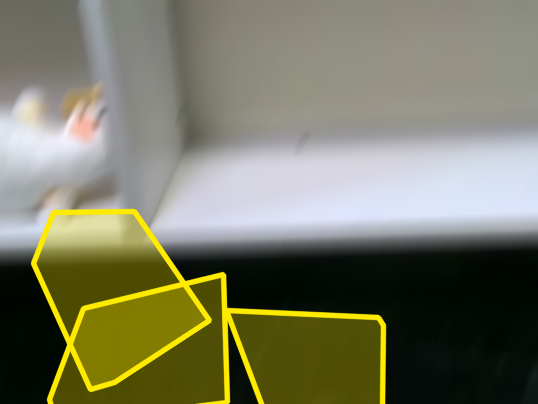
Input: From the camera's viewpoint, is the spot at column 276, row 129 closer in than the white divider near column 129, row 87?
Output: no
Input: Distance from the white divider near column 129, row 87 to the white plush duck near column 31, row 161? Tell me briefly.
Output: 9.1 cm or so.
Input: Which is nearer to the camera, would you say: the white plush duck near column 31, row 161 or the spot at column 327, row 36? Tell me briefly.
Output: It looks like the white plush duck near column 31, row 161 is nearer.
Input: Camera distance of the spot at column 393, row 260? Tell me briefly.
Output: I'd estimate 42.5 cm.
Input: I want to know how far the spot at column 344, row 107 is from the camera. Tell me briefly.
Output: I'd say 48.6 cm.
